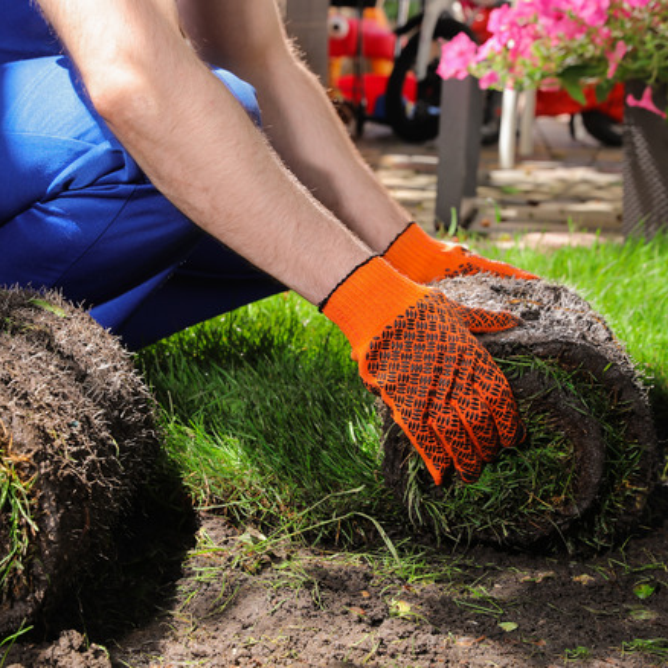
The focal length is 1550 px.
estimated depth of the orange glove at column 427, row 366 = 4.3 ft
